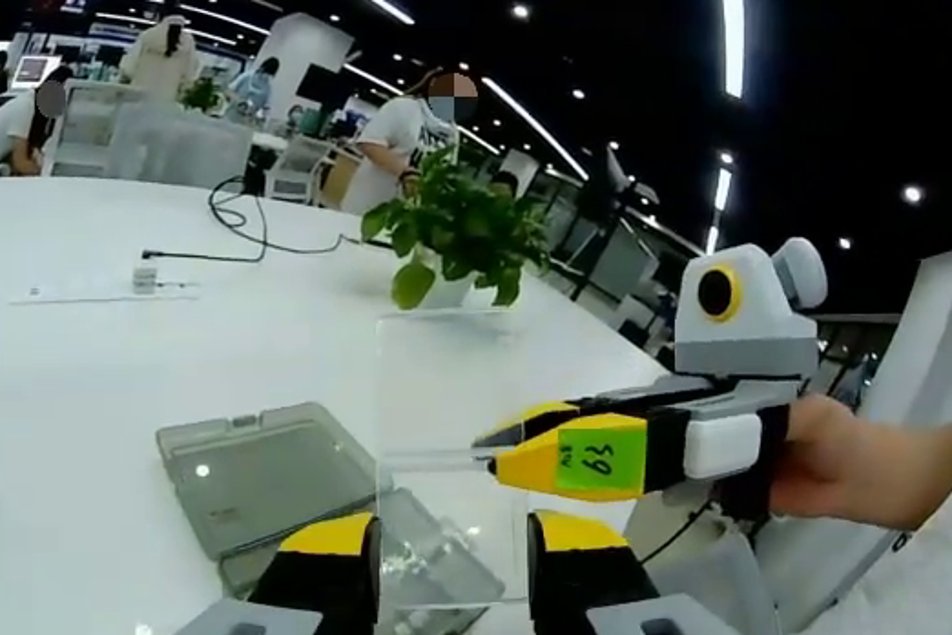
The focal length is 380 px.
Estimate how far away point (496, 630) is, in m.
0.245
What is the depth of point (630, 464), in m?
0.109
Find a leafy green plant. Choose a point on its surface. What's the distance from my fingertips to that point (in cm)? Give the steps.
Where the fingertips would meet: pixel (460, 527), depth ≈ 11.6 cm
Leafy green plant: pixel (480, 230), depth ≈ 62.8 cm
Ahead = object depth - fingertip depth = 62.8 - 11.6 = 51.2 cm
Right of the fingertips ≈ 4.9 cm
Down from the fingertips ≈ -25.5 cm
Straight-line distance = √(ahead² + right² + down²) = √(51.2² + 4.9² + (-25.5)²) = 57.4 cm
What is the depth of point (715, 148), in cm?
307.1
